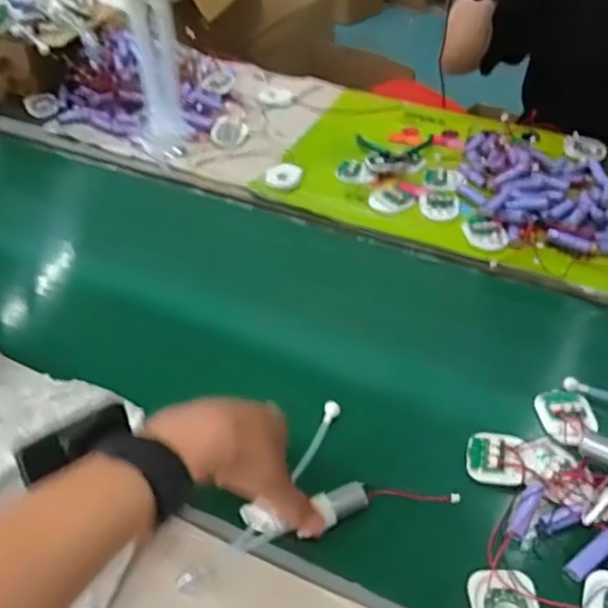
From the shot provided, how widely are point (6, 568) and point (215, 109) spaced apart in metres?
0.861

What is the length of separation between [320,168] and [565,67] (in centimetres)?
50.1

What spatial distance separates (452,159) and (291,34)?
5.419 ft

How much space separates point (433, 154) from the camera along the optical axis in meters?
0.921

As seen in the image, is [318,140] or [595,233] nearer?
[595,233]

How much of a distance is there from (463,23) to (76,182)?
0.791 meters

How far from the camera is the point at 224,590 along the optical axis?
46.1cm

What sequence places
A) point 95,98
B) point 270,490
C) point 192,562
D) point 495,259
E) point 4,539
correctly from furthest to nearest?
point 95,98
point 495,259
point 192,562
point 270,490
point 4,539

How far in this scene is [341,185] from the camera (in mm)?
867

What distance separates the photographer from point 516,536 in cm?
50.1

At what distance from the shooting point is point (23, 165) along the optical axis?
4.068ft

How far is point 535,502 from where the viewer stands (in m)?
0.520

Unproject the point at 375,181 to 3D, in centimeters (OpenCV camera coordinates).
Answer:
(10.0, -17.2, 87.4)

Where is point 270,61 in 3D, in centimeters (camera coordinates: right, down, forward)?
(-12.0, -87.8, 226.1)

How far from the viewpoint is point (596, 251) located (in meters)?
0.752

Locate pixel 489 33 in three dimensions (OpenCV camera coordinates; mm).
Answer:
(326, -476, 1098)

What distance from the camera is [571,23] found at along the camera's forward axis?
40.78 inches

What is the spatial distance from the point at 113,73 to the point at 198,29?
0.538 meters

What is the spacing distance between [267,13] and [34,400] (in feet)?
8.176

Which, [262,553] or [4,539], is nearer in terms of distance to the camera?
[4,539]

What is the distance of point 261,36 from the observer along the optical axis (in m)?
2.175

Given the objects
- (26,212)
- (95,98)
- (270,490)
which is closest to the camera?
(270,490)
